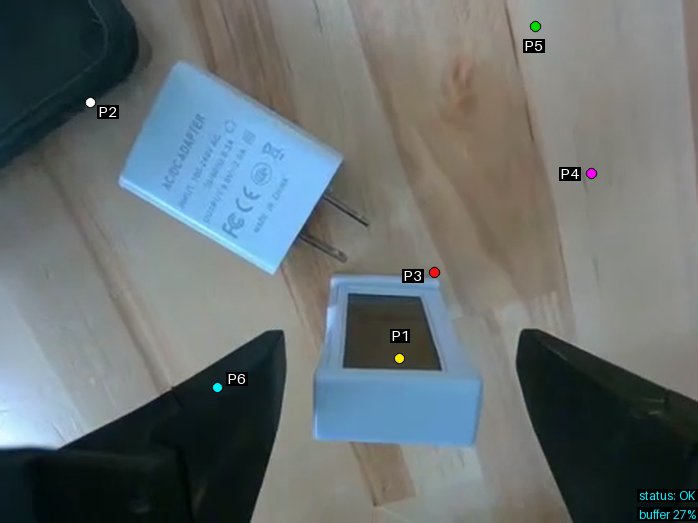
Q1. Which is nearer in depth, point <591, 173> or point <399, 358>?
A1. point <399, 358>

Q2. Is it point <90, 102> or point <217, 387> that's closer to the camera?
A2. point <217, 387>

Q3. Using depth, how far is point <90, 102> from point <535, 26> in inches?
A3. 4.9

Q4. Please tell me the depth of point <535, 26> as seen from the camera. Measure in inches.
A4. 5.0

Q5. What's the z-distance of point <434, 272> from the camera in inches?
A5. 5.9

